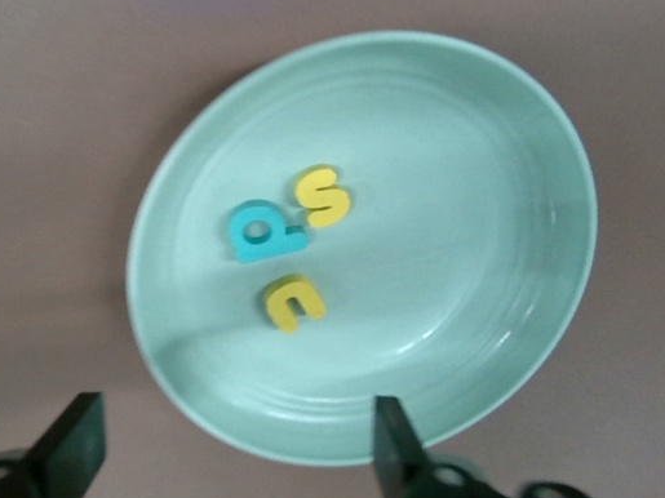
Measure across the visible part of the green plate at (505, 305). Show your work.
Real span ≈ 19.5 cm
Edges: (129, 310), (594, 185)
Apparent span = sqrt((594 - 129)^2 + (310 - 185)^2) = 482 px
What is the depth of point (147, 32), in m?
0.19
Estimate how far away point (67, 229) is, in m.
0.21
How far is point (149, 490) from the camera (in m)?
0.27
